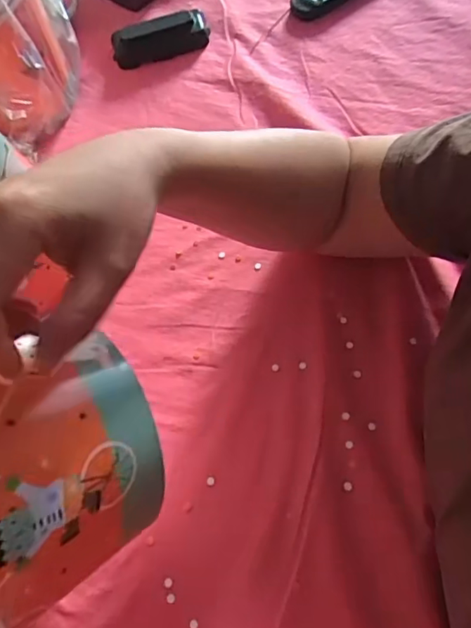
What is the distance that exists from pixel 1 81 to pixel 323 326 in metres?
0.349

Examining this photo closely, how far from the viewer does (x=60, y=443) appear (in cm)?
24.1

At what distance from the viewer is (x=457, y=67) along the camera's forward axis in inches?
19.80

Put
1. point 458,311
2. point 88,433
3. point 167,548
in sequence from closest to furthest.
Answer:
point 88,433 < point 458,311 < point 167,548

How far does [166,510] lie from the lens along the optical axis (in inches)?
14.79

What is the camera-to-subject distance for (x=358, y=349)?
1.322ft

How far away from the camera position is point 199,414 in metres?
0.398

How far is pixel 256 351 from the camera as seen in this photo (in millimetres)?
412

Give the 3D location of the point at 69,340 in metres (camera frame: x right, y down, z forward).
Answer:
(-0.067, 0.010, 0.211)

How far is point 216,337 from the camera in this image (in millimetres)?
422

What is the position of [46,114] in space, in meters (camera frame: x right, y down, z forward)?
(-0.186, -0.197, 0.496)

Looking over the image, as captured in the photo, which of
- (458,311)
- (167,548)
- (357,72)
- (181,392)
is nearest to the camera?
(458,311)

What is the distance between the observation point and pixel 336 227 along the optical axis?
38.7 cm

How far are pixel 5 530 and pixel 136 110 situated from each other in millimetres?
434

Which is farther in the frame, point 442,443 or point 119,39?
point 119,39

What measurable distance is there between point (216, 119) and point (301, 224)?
21.6 cm

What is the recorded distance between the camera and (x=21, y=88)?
1.491ft

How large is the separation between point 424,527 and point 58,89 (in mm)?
489

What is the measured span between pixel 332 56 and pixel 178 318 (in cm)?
32.9

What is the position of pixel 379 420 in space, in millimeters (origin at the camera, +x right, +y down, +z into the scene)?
(101, 73, 378)

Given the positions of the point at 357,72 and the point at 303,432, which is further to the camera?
the point at 357,72

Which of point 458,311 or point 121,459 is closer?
point 121,459

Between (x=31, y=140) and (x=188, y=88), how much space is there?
170 millimetres
